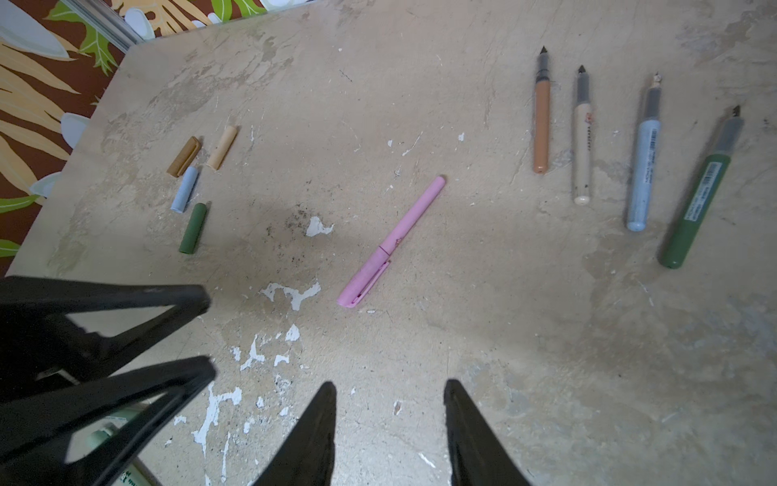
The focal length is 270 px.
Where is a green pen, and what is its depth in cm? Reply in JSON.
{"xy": [700, 208], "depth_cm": 17.6}
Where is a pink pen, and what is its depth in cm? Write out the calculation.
Position in the image: (368, 274)
Edges: (343, 306), (445, 180)
Size in pixels = sqrt((445 - 343)^2 + (306 - 180)^2) = 162 px
Physical size ≈ 13.6 cm
Distance from the camera = focal length * physical size / size in pixels = 270 * 13.6 / 162 = 22.7 cm
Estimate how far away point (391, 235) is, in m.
0.239
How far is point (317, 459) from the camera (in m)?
0.070
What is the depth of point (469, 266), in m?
0.221
